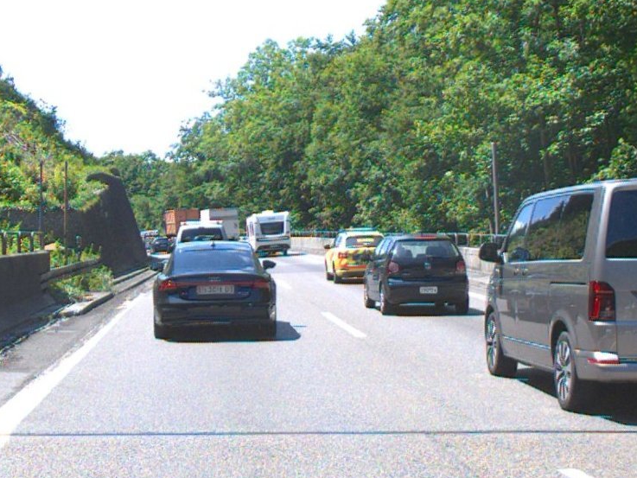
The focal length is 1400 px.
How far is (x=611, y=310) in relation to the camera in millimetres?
11391

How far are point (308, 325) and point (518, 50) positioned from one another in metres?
23.3

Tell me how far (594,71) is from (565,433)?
105 ft

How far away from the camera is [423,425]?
11.4m

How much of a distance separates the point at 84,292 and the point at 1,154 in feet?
73.3

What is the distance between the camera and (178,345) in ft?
66.1

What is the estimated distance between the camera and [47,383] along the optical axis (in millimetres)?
14859

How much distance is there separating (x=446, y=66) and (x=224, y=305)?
31.1 metres

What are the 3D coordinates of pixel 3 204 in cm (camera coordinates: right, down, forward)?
(-1035, -108, 4532)

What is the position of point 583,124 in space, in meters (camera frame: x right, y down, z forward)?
(8.39, -3.46, 45.13)

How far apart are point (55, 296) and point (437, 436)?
790 inches

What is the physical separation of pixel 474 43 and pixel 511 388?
39.9 metres

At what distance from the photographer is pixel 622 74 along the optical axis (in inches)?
1545

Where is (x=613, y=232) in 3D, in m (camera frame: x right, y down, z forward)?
(2.33, -0.05, 11.31)

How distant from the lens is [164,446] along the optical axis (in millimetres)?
10261

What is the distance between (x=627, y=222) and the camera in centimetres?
1133

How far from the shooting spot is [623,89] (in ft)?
129

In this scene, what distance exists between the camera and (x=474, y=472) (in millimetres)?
9258
